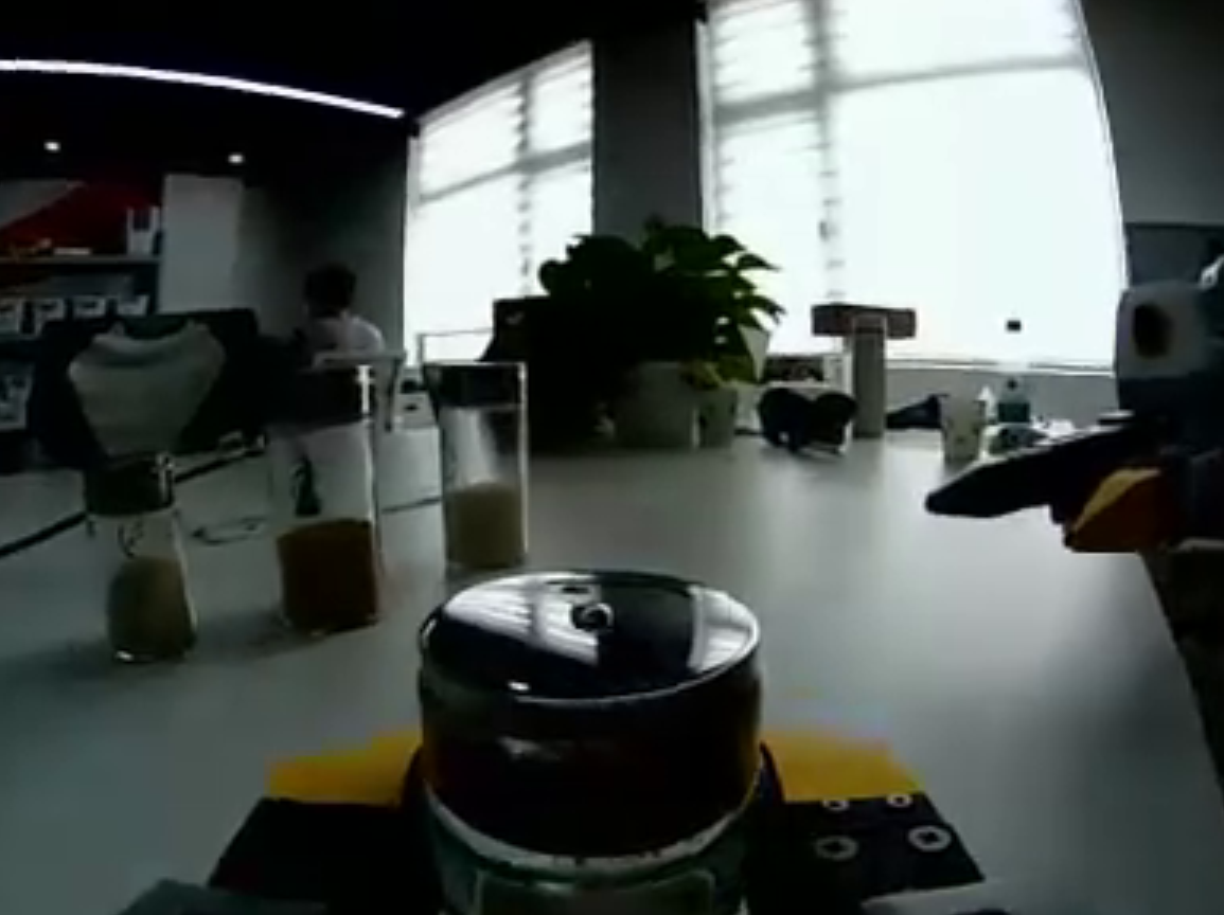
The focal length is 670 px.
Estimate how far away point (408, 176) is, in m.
4.172
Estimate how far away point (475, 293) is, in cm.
384.3
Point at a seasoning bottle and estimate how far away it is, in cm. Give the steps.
Pixel: (481, 395)
Endpoints: (443, 469), (525, 461)
Apparent size = √((525 − 443)² + (469 − 461)²) = 82 px
Real size ≈ 4.9 cm
Depth = focal length × real size ÷ apparent size = 670 × 4.9 ÷ 82 = 40.0 cm
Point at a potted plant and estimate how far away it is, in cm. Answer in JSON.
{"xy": [656, 316], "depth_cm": 98.6}
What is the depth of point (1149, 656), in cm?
21.5
